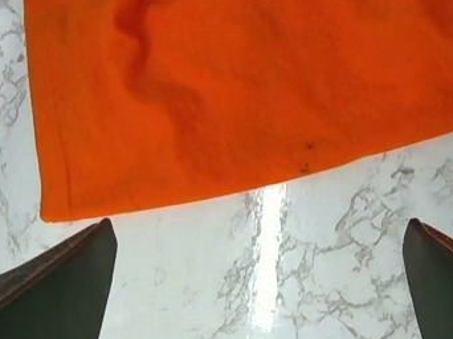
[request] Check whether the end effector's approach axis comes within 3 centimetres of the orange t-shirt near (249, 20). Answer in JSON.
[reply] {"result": false}
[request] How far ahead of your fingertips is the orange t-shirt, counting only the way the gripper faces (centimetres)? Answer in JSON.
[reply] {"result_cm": 19.3}
